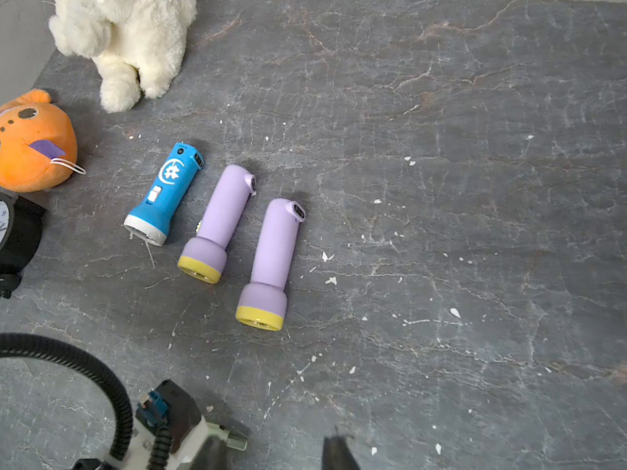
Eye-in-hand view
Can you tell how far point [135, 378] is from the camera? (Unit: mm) 344 mm.
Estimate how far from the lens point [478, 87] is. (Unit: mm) 385 mm.
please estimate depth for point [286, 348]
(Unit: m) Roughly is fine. 0.33 m.
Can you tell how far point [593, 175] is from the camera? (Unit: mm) 334 mm.
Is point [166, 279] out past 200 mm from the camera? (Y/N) Y.
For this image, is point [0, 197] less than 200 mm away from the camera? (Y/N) N.
